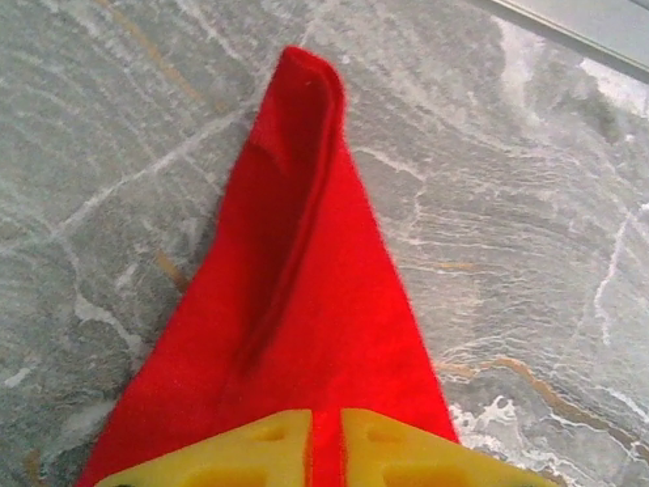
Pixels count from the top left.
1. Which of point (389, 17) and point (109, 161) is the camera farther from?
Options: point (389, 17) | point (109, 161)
point (389, 17)
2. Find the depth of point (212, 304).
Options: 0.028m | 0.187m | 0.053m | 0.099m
0.099m
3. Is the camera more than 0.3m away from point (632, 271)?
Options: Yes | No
No
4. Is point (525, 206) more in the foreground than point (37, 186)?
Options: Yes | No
No
